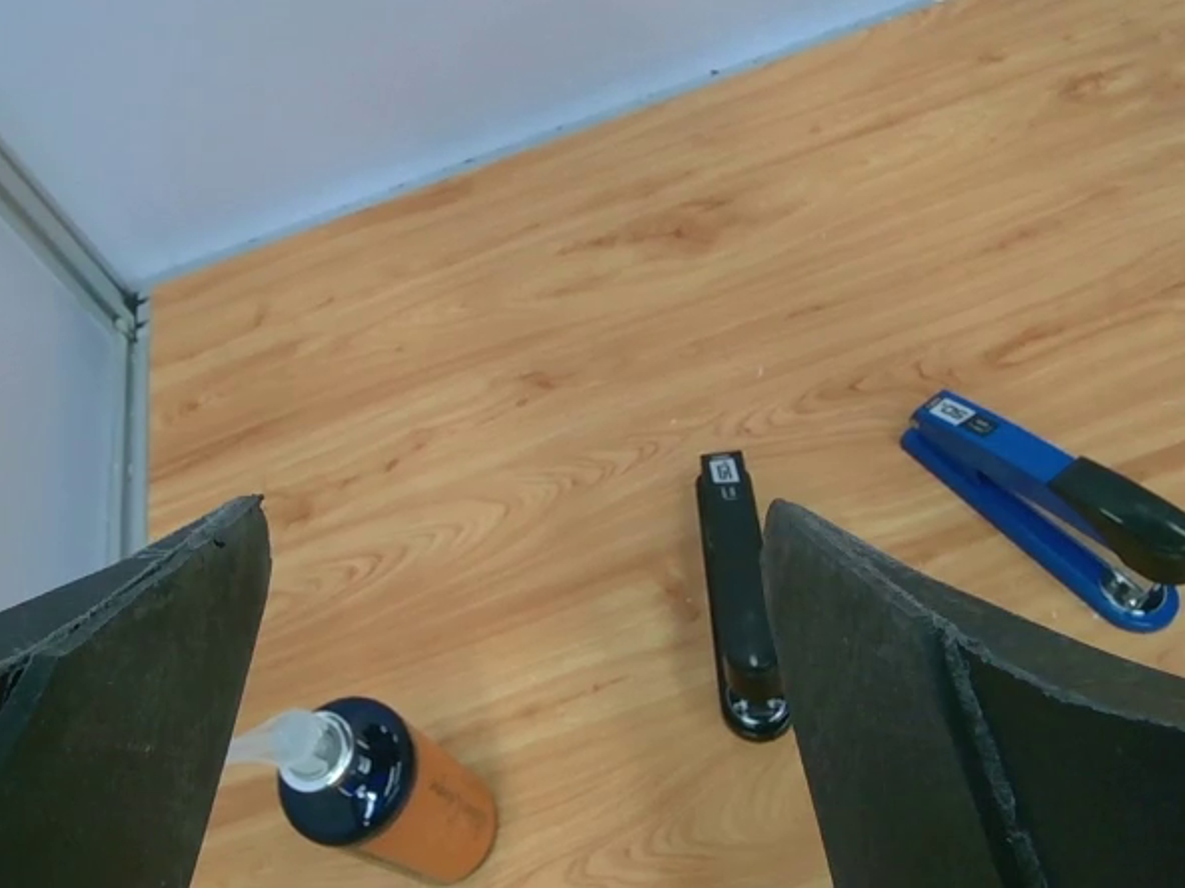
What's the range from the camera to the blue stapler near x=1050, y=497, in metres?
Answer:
0.416 metres.
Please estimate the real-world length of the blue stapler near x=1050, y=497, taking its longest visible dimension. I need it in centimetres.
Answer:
14.8 centimetres.
